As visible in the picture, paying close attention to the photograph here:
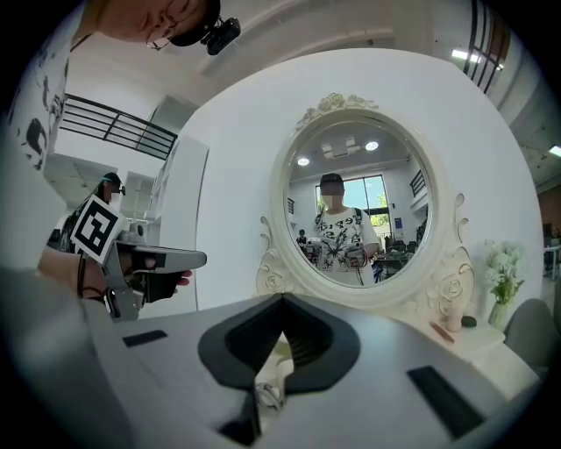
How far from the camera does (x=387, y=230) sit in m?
0.306

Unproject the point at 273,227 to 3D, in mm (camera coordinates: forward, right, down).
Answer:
(429, -27, 7)

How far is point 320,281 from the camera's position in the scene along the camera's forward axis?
0.345 metres

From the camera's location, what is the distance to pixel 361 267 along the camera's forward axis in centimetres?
32.3

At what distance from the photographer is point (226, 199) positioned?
0.666m

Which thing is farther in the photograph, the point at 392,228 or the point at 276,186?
the point at 276,186

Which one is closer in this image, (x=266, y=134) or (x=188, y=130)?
(x=266, y=134)

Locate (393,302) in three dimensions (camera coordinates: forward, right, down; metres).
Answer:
(0.236, 0.266, 0.184)

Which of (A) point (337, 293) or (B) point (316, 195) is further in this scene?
(B) point (316, 195)

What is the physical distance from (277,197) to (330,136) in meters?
0.300

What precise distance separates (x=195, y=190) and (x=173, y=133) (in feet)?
9.960

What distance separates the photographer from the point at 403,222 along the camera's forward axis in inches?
11.17

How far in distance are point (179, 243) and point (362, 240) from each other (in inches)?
39.68

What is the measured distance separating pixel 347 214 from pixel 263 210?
11.70 inches

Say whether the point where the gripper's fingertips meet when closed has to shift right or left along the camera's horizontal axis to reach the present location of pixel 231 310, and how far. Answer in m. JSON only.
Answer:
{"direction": "left", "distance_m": 0.025}

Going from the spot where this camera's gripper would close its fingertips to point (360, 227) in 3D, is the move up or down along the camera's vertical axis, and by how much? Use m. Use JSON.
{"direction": "up", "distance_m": 0.047}

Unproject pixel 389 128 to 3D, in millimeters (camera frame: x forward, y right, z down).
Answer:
(297, 344, -311)

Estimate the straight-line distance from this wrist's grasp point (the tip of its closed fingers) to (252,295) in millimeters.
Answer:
449

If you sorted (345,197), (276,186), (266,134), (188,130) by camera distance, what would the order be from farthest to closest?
(188,130) → (266,134) → (276,186) → (345,197)

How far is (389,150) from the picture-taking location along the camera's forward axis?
312mm

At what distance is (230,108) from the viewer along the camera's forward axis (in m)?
0.926

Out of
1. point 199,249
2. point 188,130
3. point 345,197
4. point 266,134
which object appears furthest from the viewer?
point 188,130

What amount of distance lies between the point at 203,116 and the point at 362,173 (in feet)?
7.123

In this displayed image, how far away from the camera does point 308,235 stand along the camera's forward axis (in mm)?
414

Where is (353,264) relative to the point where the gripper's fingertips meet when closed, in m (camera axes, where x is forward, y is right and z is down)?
(0.229, 0.206, 0.056)

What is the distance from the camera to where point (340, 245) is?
14.43 inches
